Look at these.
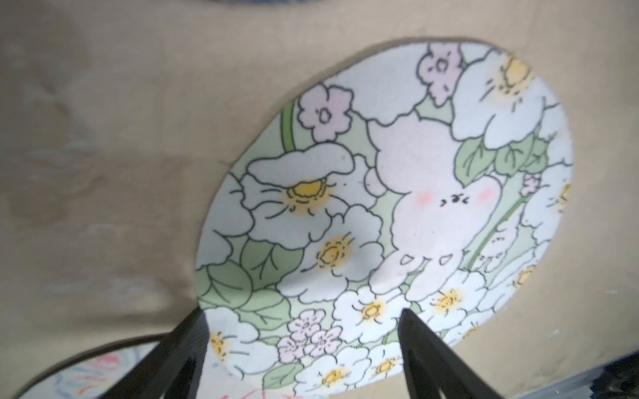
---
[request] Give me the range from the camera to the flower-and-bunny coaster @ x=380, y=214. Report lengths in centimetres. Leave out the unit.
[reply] 8.7
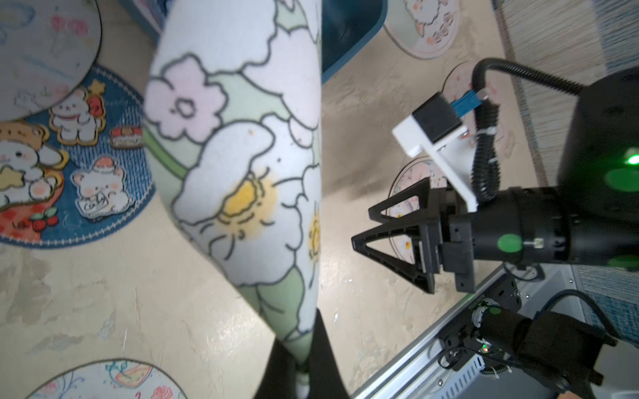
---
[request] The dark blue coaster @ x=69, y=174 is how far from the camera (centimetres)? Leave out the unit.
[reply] 21.5
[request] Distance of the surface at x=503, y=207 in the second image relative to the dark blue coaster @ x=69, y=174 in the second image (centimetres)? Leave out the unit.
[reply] 38.6
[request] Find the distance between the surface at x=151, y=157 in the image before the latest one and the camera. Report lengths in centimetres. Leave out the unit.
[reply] 6.4
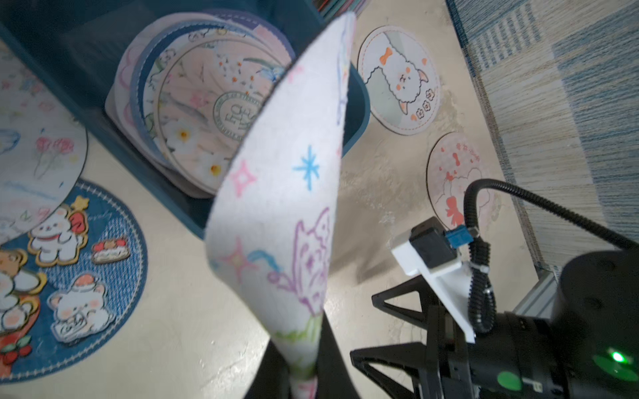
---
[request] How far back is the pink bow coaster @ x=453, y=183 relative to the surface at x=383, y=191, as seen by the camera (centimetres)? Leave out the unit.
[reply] 5.5
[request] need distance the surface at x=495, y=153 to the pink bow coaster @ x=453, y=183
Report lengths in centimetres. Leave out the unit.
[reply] 14.0
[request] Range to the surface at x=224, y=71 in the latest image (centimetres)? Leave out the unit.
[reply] 23.6
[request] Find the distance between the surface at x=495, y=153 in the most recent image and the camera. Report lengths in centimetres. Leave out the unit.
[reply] 45.5
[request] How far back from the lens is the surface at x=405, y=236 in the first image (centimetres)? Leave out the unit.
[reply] 9.5
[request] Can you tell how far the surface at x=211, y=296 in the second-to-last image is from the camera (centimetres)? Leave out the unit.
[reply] 25.7
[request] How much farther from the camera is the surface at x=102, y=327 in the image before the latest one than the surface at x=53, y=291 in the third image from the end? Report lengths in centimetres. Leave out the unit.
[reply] 15.2
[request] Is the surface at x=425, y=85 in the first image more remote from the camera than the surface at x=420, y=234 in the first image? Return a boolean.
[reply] false
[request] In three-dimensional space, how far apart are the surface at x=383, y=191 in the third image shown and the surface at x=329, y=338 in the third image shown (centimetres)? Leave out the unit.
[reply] 29.8
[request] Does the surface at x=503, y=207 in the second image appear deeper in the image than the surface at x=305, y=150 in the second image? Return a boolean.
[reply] true
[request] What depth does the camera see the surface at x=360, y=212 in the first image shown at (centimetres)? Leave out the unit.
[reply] 8.4
